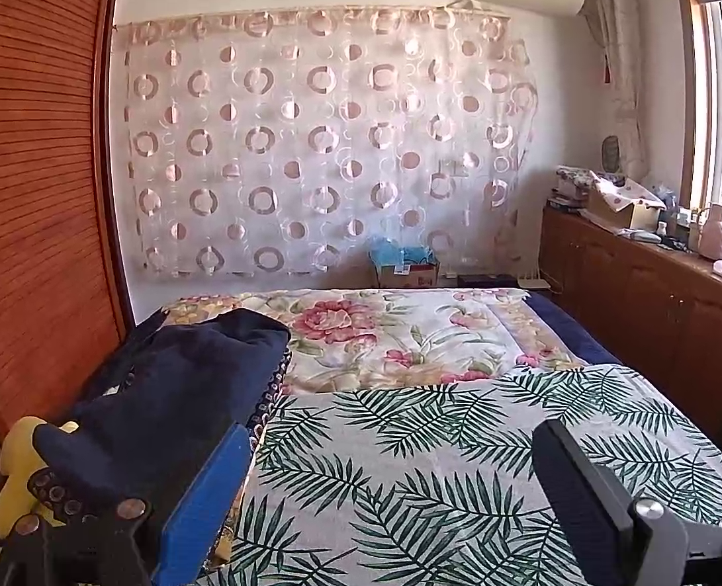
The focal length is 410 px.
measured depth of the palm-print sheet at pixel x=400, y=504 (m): 0.32
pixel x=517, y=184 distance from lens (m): 2.09
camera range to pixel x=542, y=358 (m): 1.07
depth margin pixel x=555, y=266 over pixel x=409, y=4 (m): 0.37
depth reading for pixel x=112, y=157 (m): 1.84
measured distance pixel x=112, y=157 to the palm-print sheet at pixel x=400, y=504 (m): 2.25
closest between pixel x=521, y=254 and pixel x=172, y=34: pixel x=172, y=34
